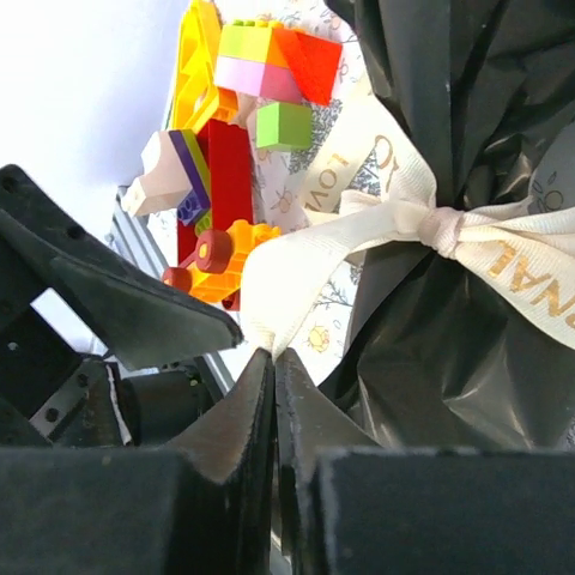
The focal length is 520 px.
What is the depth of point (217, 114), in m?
0.36
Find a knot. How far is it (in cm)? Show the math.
Position in the image: (437, 232)
Edges: (434, 248), (444, 207)
Size in pixels = √((444 - 434)² + (248 - 207)²) = 42 px
True size ≈ 1.2 cm
Depth = focal length · true size / size in pixels = 520 · 1.2 / 42 = 14.9 cm
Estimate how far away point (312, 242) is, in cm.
14.0
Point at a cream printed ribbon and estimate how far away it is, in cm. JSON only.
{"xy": [555, 260], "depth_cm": 13.5}
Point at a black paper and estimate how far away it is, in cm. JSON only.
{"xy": [491, 68], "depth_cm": 13.9}
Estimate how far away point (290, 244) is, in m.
0.14
